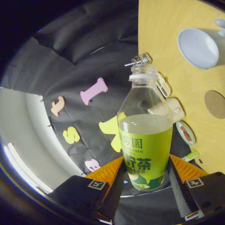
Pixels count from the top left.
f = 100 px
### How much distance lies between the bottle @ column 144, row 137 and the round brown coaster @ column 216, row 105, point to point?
Roughly 0.319 meters

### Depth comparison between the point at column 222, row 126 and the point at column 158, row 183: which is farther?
The point at column 222, row 126

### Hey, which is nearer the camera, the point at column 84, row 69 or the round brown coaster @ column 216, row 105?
The round brown coaster @ column 216, row 105

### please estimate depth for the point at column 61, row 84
Roughly 0.993 meters

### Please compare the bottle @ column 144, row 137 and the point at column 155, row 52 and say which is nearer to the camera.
The bottle @ column 144, row 137

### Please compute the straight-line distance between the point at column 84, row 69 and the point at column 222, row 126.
Roughly 1.106 meters

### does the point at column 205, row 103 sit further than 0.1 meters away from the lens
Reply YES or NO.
YES

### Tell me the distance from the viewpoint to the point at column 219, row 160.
Roughly 0.236 meters

